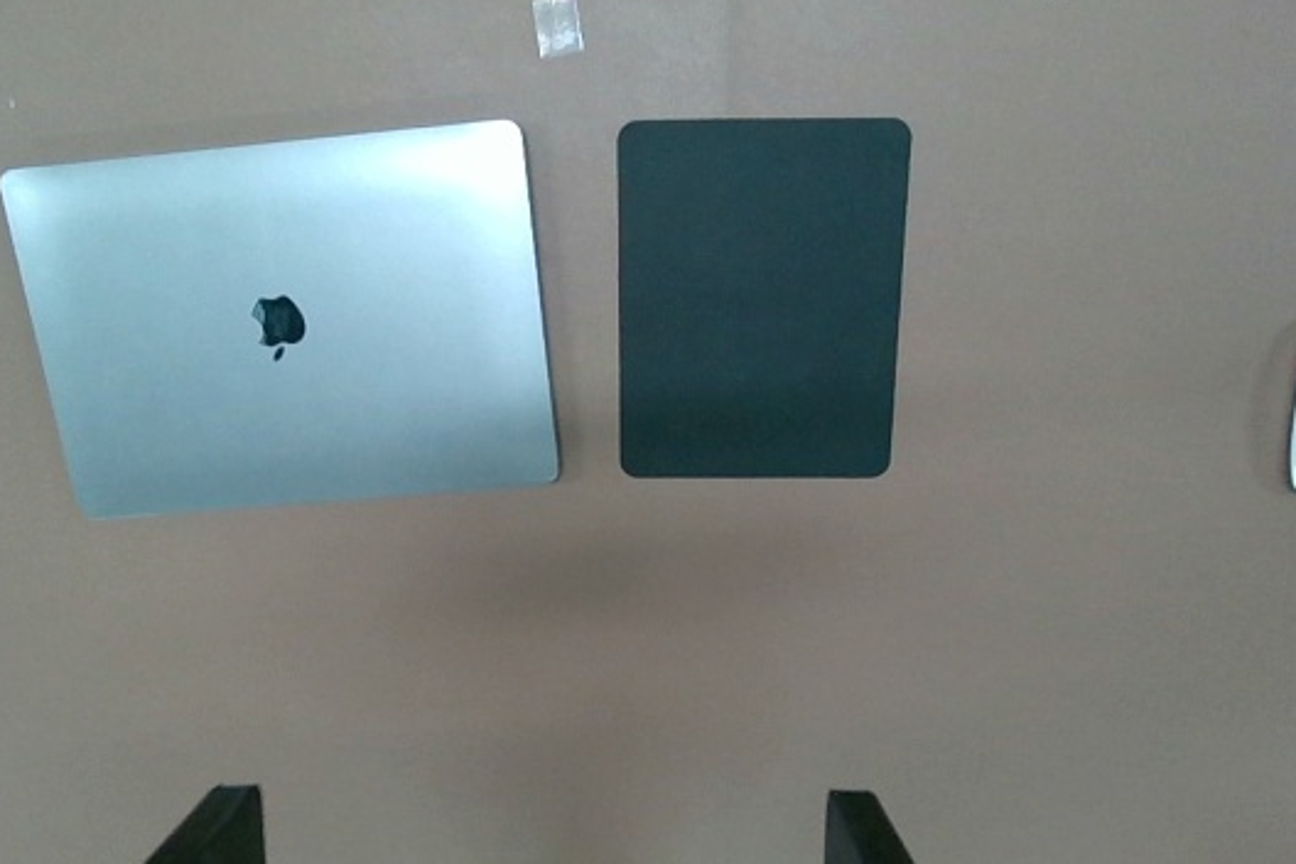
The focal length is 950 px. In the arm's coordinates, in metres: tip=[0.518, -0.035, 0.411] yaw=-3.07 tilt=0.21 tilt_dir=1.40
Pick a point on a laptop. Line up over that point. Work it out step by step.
Laptop: at (300, 320)
Where the gripper would land: (622, 357)
Offset right in the image: about -0.188 m
Offset up in the image: about 0.026 m
Image right, in the arm's axes = (cos(yaw), sin(yaw)) = (cos(-3.07), sin(-3.07)) = (-0.997, -0.072)
Image up, in the arm's axes = (-sin(yaw), cos(yaw)) = (0.072, -0.997)
Move = offset right * image right + offset up * image up = -0.188 * (-0.997, -0.072) + 0.026 * (0.072, -0.997) = (0.189, -0.012) m
Target = tip + move = (0.518, -0.035) + (0.189, -0.012) = (0.707, -0.047) m
Length of the move = sqrt(0.189^2 + (-0.012)^2) = 0.189 m
Lined up before moving (within 0.02 m)? 0.189 >= 0.02, so no
